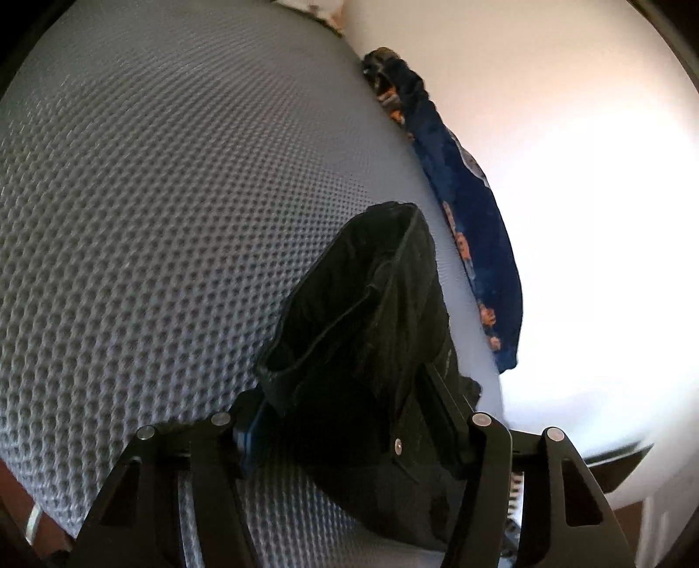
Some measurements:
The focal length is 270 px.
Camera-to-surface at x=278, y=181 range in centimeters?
13.7
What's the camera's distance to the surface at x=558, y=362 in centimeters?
67.7
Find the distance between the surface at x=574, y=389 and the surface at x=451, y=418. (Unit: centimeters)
107.7
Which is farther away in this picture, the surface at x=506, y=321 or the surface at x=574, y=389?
surface at x=574, y=389
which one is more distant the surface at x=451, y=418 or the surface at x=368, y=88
surface at x=368, y=88
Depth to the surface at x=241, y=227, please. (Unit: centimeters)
11.0
